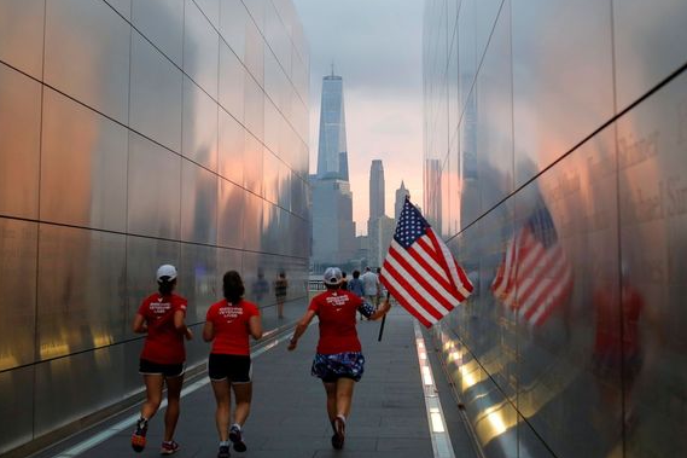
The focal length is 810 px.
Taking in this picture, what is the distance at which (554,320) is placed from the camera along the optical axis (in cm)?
484

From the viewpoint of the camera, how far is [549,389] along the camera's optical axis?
4943mm

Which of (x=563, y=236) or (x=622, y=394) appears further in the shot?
(x=563, y=236)

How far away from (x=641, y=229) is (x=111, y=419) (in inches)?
320

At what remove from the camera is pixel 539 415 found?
530 cm

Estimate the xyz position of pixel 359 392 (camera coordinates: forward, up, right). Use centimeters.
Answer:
(1206, -243, 23)

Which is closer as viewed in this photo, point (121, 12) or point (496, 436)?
point (496, 436)

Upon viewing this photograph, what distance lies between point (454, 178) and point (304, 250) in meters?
17.8

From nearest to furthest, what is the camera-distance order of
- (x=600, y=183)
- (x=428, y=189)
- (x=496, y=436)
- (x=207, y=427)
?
(x=600, y=183) < (x=496, y=436) < (x=207, y=427) < (x=428, y=189)

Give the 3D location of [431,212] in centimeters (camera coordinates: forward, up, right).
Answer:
(2604, 55, 285)

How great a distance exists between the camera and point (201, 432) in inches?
357

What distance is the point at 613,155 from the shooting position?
3.52m

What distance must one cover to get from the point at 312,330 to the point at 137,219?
1390 cm

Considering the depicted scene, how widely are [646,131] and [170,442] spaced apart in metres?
6.21

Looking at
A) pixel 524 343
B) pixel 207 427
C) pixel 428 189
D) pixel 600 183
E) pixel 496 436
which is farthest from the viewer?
pixel 428 189

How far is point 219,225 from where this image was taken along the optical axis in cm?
1630

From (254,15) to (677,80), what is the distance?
18.7m

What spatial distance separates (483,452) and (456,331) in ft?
20.3

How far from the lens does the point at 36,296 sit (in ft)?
27.1

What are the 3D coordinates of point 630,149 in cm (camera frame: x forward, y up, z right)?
(325, 32, 117)

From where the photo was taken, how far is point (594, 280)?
3870 millimetres

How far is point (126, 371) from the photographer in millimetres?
10734

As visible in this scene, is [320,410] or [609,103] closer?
[609,103]
